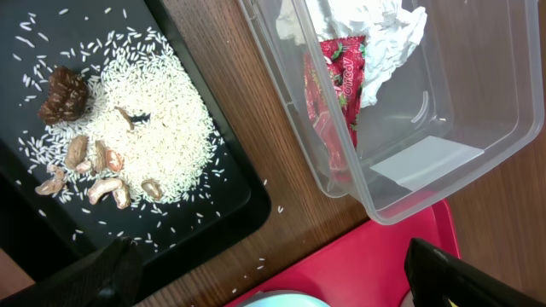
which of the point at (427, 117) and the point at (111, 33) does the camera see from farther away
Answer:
the point at (427, 117)
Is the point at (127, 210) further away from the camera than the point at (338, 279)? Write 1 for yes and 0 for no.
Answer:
0
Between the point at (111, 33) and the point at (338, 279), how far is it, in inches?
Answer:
14 inches
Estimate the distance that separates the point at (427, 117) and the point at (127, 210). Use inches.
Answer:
13 inches
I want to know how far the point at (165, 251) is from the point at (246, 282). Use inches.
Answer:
4 inches
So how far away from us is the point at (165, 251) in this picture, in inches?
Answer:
11 inches
